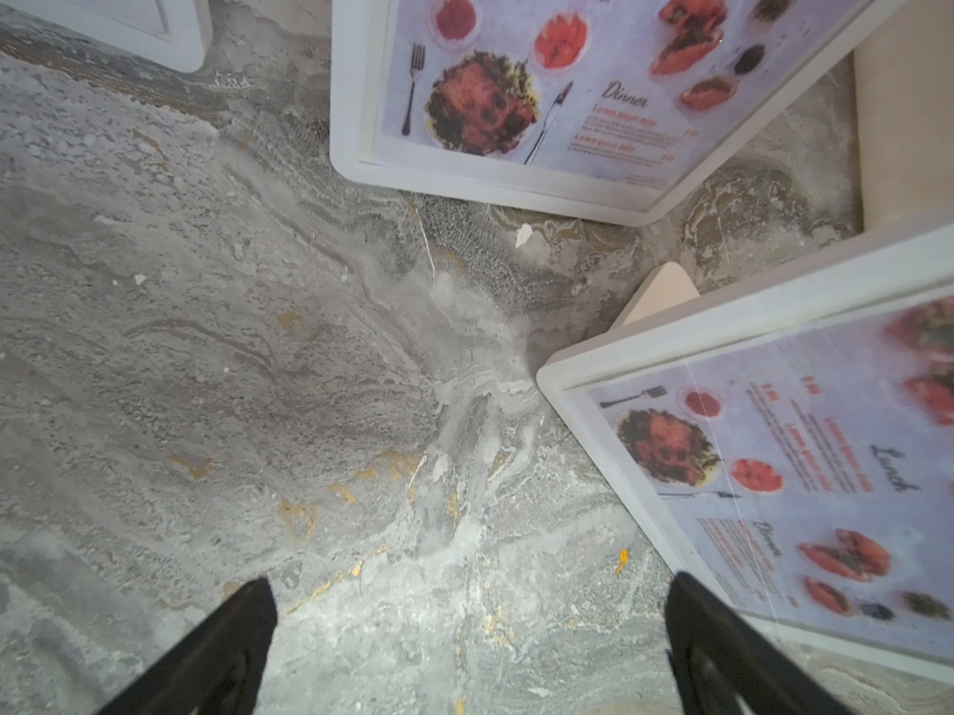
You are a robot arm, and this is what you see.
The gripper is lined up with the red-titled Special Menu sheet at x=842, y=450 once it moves 114 mm right and 11 mm up.
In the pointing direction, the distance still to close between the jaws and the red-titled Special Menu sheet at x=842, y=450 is 36 mm.
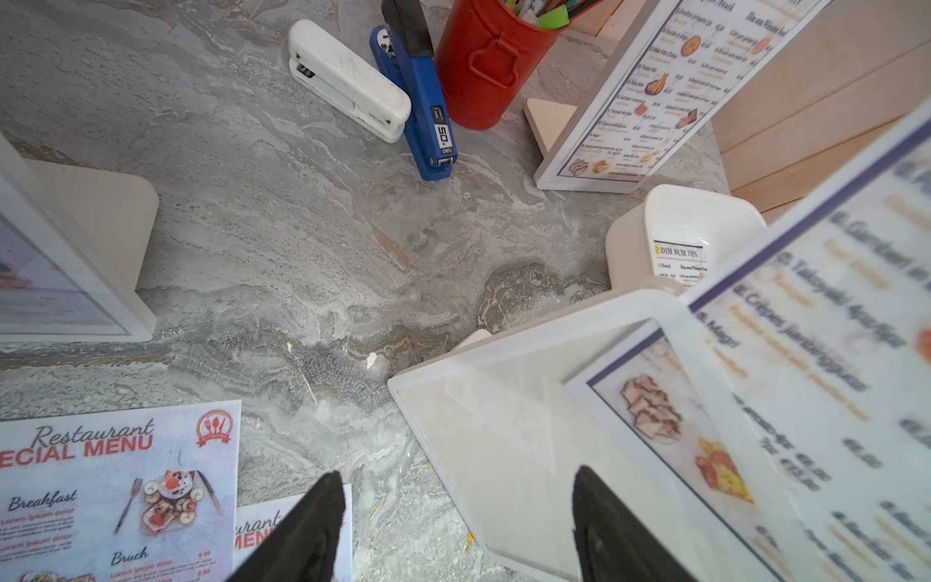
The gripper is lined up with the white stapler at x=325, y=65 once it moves 105 mm left and 125 mm up.
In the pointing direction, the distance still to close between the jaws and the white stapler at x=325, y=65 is 246 mm.
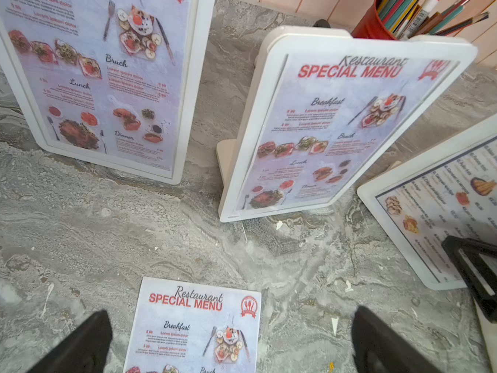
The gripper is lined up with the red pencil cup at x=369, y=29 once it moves 189 mm right and 106 mm up.
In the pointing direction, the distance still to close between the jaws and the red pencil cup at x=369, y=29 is 320 mm.
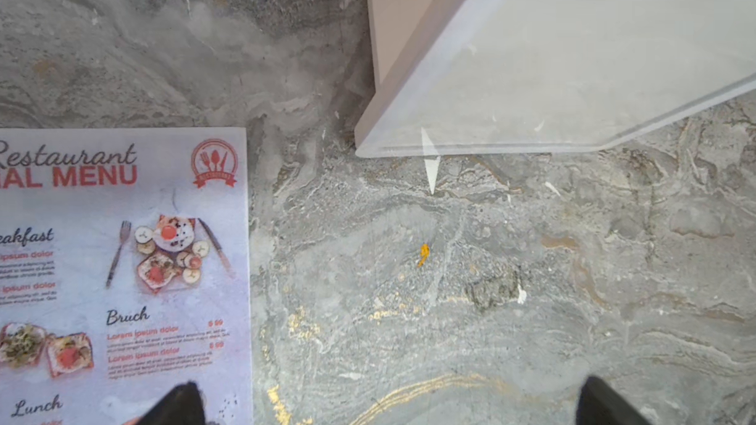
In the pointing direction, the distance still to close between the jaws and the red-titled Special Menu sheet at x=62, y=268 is 78 mm.
